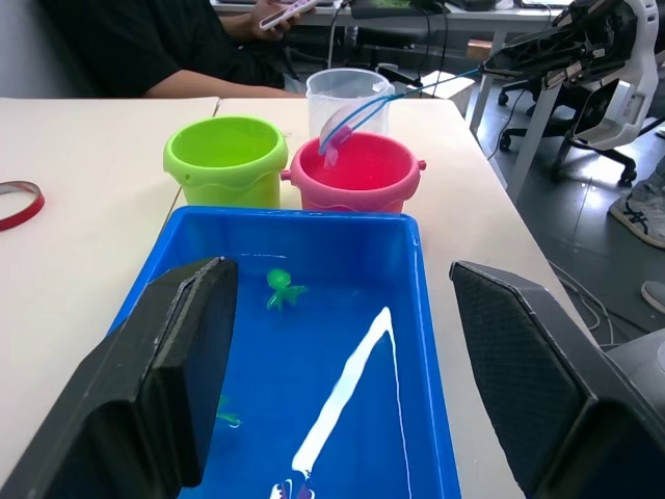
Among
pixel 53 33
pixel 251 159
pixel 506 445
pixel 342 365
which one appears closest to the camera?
pixel 506 445

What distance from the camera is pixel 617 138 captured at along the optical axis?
320mm

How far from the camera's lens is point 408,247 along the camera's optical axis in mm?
309

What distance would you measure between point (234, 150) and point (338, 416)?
0.287 meters

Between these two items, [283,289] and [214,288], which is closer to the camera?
[214,288]

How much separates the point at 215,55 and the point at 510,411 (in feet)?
3.409

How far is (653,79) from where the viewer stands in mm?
301

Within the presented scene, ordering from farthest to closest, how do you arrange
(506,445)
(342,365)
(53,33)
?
1. (53,33)
2. (342,365)
3. (506,445)

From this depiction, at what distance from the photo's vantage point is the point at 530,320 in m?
0.067

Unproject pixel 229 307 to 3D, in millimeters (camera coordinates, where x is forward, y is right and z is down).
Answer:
(87, -22, 12)

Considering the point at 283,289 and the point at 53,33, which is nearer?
the point at 283,289

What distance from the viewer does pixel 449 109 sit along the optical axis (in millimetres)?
702

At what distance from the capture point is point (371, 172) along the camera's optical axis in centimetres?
41.6

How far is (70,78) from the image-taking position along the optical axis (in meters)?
0.871

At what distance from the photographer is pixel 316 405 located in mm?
273

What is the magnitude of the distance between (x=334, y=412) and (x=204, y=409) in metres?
0.218

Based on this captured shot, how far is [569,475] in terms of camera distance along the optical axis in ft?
0.198

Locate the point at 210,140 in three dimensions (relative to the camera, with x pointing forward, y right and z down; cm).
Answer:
(41.5, -12.3, -11.0)

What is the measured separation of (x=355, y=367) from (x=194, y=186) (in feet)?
0.654

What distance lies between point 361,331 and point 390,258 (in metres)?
0.069

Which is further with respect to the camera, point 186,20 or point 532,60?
point 186,20

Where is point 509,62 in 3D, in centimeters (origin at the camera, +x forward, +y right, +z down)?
(34.9, 15.5, -16.1)

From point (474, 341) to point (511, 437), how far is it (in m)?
0.021
